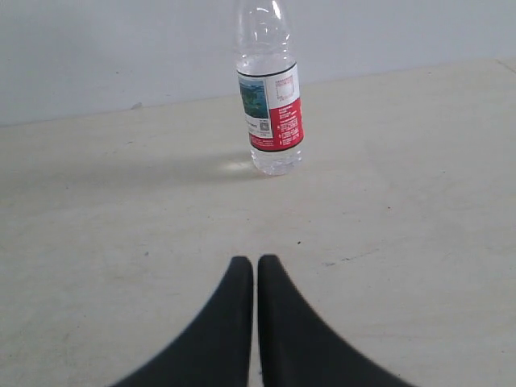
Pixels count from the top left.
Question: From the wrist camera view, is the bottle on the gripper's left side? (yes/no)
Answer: no

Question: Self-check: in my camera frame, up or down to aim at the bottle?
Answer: up

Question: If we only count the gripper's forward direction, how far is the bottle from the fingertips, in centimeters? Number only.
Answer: 30.7

